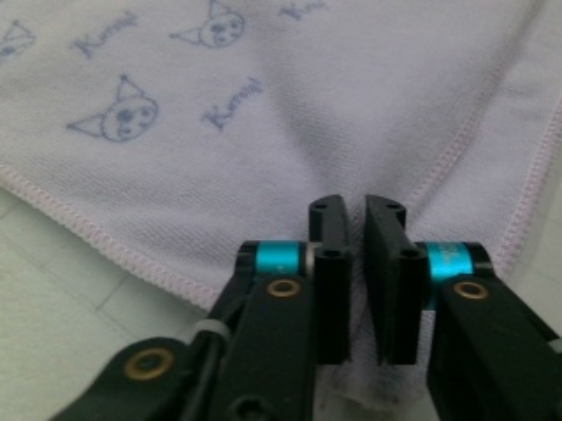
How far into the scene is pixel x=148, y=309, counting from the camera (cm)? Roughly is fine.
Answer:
11
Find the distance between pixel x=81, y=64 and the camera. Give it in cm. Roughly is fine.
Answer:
14
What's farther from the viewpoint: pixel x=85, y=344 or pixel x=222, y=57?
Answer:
pixel x=222, y=57
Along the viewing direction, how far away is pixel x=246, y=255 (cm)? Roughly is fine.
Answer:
8
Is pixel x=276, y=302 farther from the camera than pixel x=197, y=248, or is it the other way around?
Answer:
pixel x=197, y=248
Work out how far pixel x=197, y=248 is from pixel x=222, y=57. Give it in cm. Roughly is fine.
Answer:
8
